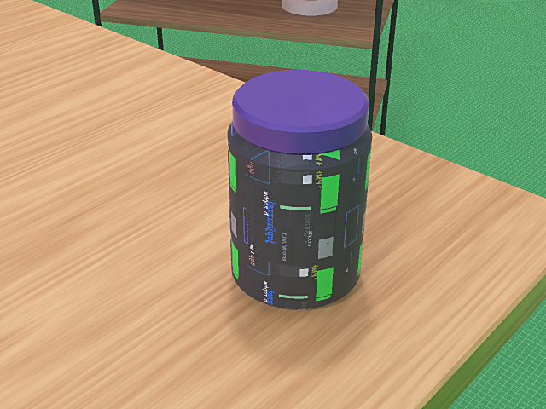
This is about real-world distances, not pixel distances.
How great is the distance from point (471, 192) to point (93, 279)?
25.0 cm

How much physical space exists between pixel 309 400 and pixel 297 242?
76 mm

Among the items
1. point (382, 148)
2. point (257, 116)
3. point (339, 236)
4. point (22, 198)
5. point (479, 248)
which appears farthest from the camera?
point (382, 148)

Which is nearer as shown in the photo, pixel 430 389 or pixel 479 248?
pixel 430 389

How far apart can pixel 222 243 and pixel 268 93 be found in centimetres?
11.8

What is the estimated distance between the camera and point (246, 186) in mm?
375

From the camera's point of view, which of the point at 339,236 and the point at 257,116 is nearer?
the point at 257,116

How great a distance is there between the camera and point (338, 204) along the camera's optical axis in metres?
0.374

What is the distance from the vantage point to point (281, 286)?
397 mm

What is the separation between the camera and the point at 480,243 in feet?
1.521

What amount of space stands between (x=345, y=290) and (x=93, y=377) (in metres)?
0.136

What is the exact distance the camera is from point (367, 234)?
0.470 metres

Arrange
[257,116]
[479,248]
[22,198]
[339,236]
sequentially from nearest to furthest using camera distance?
[257,116]
[339,236]
[479,248]
[22,198]

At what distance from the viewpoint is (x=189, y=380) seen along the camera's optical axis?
0.370 meters

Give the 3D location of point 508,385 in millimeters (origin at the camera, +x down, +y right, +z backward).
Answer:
(286, 371, -1221)

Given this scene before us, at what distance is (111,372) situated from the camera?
37.4 cm

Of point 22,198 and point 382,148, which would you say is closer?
point 22,198

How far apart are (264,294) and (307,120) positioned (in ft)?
0.332

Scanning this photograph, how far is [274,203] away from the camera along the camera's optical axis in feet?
1.214

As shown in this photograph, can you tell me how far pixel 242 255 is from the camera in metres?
0.402

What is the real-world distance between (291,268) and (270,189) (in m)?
0.047

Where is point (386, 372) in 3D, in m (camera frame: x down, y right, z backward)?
(0.082, 0.055, -0.375)

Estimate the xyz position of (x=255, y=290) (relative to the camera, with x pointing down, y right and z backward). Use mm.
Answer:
(46, -9, -407)
